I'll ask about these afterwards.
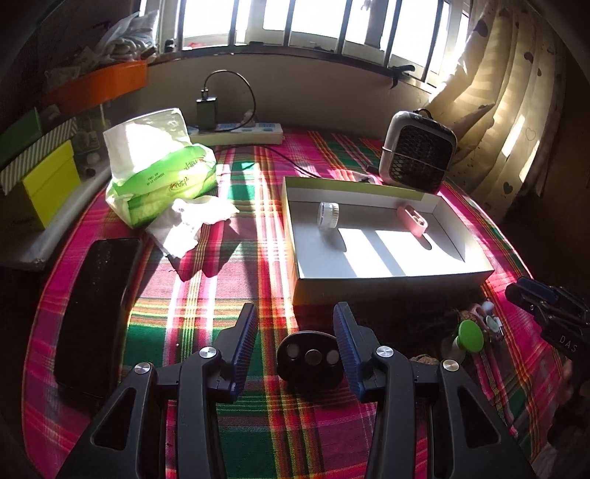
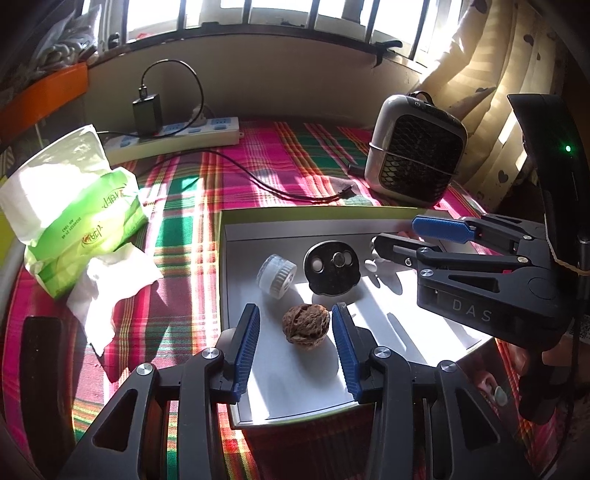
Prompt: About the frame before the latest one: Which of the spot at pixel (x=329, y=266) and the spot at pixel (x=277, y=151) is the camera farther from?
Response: the spot at pixel (x=277, y=151)

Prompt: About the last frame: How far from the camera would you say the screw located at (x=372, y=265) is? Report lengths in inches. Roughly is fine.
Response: 7 in

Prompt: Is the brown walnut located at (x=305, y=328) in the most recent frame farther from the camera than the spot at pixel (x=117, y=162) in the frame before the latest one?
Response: no

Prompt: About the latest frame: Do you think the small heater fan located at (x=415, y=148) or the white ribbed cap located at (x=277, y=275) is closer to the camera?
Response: the white ribbed cap

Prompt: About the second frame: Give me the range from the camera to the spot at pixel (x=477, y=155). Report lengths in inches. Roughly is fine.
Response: 20 in

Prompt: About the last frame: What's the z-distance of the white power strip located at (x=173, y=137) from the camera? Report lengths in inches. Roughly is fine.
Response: 11 in

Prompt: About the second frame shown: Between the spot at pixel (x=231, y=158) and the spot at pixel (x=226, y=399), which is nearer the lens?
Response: the spot at pixel (x=226, y=399)

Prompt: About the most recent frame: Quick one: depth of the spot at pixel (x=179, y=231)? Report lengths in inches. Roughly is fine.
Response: 8 in

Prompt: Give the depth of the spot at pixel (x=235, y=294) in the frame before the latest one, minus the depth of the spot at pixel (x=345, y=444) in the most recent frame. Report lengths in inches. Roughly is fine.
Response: 3 in

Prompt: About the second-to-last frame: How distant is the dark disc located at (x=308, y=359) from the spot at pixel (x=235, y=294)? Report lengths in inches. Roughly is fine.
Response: 3 in

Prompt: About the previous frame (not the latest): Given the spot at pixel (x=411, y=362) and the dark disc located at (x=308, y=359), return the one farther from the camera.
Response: the dark disc located at (x=308, y=359)

